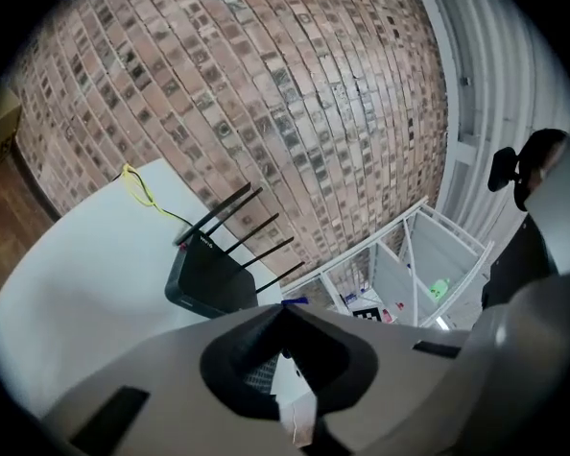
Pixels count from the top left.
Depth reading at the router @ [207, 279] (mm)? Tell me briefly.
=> About 266 mm.
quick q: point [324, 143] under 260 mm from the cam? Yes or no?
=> No
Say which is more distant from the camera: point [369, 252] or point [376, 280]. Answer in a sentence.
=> That would be point [376, 280].
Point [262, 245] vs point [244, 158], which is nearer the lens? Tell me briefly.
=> Point [244, 158].
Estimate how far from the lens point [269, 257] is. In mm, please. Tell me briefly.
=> Roughly 770 mm.
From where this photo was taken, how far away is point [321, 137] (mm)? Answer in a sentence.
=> The depth is 491 mm.
